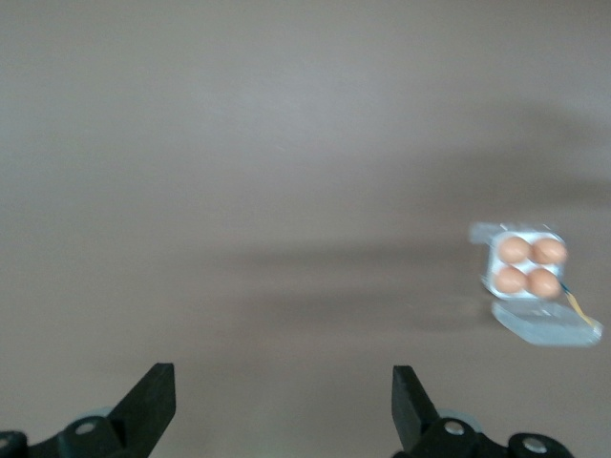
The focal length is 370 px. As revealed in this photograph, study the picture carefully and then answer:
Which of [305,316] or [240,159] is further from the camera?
[305,316]

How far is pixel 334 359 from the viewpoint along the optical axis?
59.5 centimetres

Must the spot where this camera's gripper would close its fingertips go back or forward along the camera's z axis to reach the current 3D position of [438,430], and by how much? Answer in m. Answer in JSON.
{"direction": "back", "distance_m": 0.061}

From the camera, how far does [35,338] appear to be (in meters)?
0.58

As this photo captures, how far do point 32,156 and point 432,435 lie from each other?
0.62m

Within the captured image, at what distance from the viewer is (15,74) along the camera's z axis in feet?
1.64

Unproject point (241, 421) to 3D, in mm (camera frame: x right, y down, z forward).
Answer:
(-113, 315, 615)

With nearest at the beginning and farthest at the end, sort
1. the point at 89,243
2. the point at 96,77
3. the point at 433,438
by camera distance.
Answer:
the point at 433,438 → the point at 96,77 → the point at 89,243

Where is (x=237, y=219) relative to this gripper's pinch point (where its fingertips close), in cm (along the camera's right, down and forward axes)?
(-9.5, -8.2, 38.1)

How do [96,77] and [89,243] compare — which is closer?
[96,77]

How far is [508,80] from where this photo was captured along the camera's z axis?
51.4 centimetres

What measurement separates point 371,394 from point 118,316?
0.42m

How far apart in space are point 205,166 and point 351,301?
29.8 centimetres

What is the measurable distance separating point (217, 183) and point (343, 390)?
38.8 centimetres

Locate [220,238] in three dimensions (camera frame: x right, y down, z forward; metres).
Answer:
(-0.131, 0.007, 0.551)

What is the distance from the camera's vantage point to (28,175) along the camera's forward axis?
52.6cm

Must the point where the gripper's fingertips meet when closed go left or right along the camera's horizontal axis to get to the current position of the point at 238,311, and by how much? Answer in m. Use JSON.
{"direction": "left", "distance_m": 0.099}

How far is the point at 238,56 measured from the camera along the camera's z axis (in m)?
0.50

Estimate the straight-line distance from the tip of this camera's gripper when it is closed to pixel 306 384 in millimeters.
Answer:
477

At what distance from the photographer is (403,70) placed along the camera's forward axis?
0.51m

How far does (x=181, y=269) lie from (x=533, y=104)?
564 millimetres

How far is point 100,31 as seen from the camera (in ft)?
1.61

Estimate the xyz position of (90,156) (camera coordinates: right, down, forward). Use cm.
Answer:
(-31.1, -11.0, 52.2)

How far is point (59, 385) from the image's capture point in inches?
23.37

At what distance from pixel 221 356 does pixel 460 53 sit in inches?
22.44

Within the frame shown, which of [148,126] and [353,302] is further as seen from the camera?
[353,302]

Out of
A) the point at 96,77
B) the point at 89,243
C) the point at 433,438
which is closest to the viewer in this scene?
the point at 433,438
